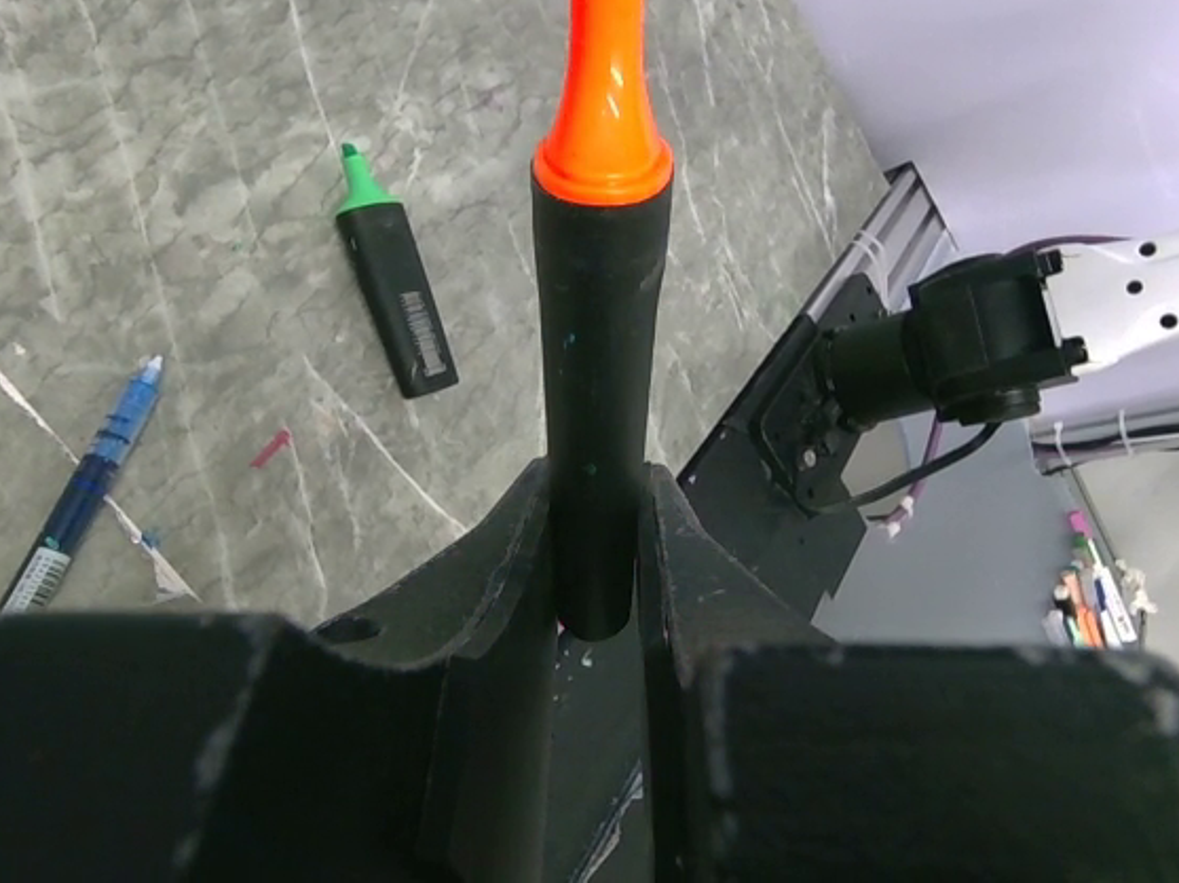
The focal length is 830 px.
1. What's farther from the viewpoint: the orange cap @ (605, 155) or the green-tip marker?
the green-tip marker
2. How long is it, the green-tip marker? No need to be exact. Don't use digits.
ten centimetres
